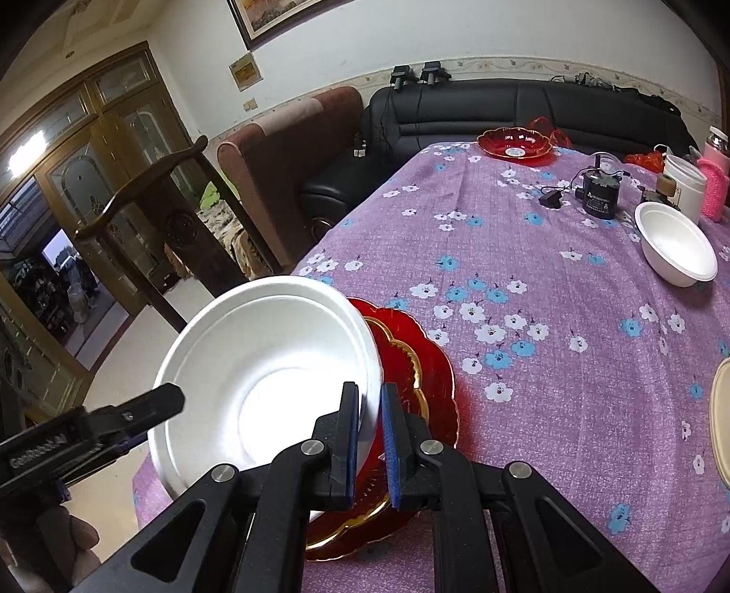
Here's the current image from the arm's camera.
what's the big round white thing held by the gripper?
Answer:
it's a white bowl.
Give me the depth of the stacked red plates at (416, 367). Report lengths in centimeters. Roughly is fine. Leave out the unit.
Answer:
15
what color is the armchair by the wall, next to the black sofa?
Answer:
it's brown.
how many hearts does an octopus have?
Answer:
an octopus has three hearts.
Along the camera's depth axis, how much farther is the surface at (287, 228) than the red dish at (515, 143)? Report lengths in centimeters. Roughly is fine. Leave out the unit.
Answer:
84
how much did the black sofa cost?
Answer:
i can't tell the sofa's price from a photo.
